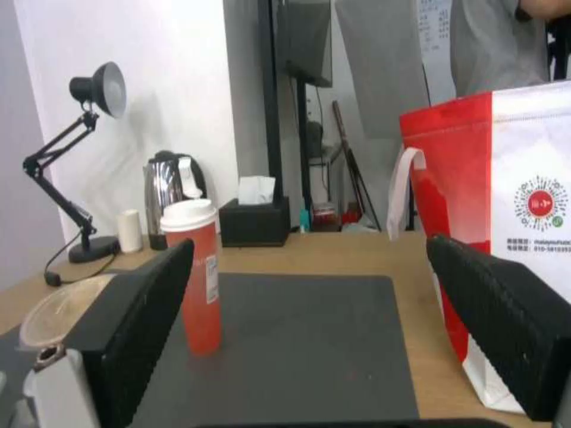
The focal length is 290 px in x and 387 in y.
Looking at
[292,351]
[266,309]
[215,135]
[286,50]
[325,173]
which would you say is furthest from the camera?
[325,173]

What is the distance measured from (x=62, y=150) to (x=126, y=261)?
33.9 centimetres

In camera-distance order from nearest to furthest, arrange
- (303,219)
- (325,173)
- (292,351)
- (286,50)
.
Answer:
(292,351), (286,50), (303,219), (325,173)

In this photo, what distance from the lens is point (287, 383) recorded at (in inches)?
16.59

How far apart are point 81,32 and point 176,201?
0.613m

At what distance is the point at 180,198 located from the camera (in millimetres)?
962

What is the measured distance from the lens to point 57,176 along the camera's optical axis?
48.35 inches

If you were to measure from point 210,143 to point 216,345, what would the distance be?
0.643 metres

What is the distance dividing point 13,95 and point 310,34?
1164 millimetres

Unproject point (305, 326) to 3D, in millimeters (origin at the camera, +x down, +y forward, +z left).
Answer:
(154, 537, -36)

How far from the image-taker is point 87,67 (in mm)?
1071

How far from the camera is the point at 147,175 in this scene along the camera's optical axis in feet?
3.096

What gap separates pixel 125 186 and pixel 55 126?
13.99 inches

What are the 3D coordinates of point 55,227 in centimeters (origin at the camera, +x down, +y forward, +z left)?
(4.0, 125.8, 101.4)

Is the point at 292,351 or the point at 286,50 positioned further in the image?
the point at 286,50

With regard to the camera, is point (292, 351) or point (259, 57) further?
point (259, 57)

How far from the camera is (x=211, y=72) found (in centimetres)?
95.3

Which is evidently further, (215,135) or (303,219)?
(303,219)

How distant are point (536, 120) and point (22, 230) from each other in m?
1.596

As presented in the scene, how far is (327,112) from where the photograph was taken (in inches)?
124.99

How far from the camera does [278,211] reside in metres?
0.873

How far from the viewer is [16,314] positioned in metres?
0.665

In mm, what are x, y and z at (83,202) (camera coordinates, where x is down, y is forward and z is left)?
(-43, 1228, 869)
